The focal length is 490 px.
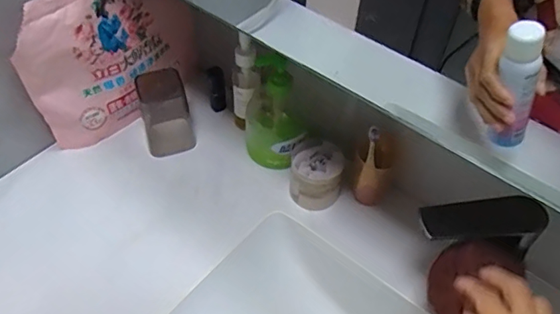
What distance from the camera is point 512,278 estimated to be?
38.7cm

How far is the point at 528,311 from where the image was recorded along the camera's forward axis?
36.0 centimetres

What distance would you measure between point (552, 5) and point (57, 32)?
0.592 m

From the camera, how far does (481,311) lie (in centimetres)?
37.5

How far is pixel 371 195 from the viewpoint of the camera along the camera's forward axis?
1.965ft

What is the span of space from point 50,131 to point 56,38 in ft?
0.465

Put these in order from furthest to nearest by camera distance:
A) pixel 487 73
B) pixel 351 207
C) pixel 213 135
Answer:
1. pixel 213 135
2. pixel 351 207
3. pixel 487 73

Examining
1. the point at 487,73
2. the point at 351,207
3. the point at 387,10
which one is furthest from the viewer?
the point at 387,10

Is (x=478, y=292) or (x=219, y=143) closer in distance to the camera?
(x=478, y=292)

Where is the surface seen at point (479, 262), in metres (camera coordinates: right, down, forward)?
(0.170, 0.090, 0.415)

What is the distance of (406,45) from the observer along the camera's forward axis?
1649 millimetres

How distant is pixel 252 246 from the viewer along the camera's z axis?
577 millimetres

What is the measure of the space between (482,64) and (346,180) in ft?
0.672

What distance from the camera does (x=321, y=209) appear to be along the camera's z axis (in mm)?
611

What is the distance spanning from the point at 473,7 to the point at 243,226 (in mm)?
429

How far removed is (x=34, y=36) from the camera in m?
0.526

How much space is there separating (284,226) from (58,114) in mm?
317

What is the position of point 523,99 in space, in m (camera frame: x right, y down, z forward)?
(0.270, -0.064, 0.539)

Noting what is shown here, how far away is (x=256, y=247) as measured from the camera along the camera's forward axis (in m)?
0.578

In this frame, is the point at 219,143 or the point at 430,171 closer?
the point at 430,171

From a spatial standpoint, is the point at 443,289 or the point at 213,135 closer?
the point at 443,289

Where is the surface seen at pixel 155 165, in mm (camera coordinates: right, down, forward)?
(-165, 12, 642)

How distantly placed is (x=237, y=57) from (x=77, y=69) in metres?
0.192
